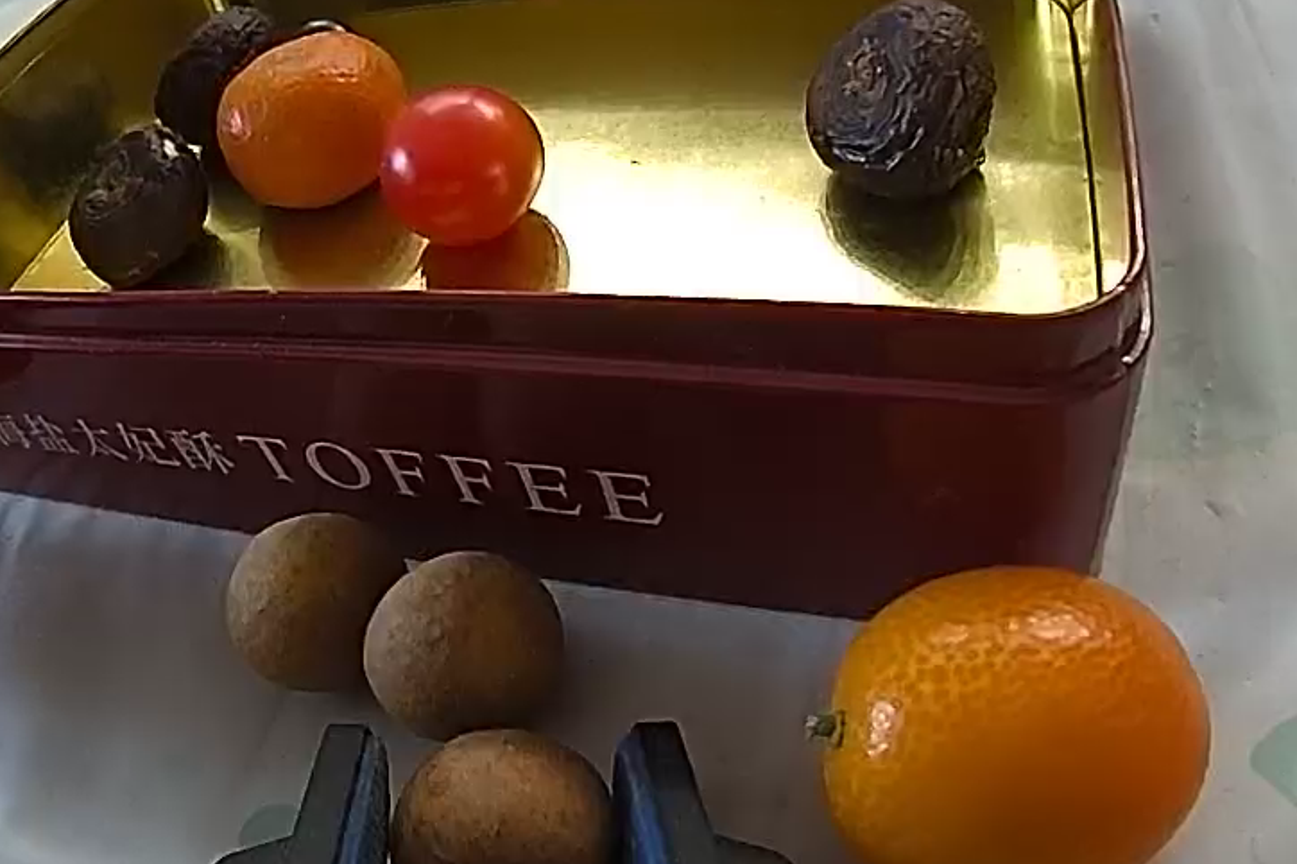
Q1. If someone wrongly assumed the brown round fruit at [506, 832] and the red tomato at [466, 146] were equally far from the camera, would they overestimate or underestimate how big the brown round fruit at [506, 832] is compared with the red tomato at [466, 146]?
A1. overestimate

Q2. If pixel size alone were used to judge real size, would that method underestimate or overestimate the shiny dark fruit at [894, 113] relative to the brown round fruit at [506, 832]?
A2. underestimate

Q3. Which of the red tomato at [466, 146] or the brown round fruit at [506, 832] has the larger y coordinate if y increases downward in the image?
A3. the brown round fruit

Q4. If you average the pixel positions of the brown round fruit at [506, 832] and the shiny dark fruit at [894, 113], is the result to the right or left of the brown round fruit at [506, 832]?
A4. right

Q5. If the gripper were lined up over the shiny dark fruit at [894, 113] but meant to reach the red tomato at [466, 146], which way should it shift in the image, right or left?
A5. left

